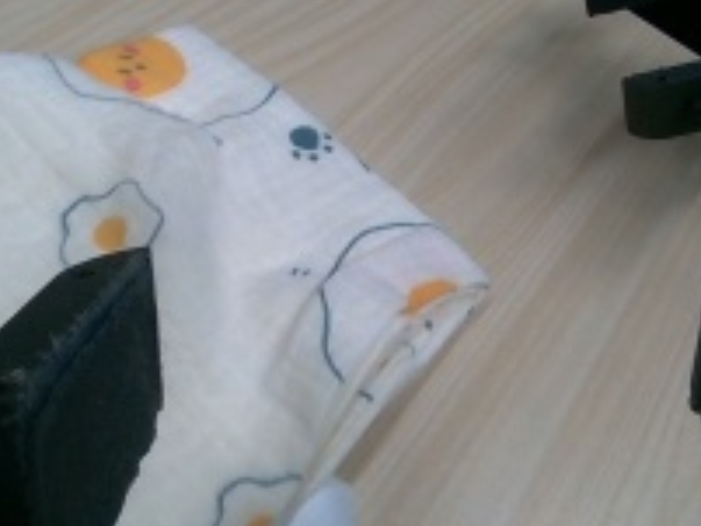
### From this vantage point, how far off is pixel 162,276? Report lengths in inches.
7.4

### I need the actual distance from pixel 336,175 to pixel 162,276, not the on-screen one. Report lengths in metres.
0.074

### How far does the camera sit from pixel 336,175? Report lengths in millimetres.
240

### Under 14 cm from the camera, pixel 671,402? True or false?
False.

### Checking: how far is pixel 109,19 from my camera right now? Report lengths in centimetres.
27.4

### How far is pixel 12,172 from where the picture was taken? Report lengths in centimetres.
20.1

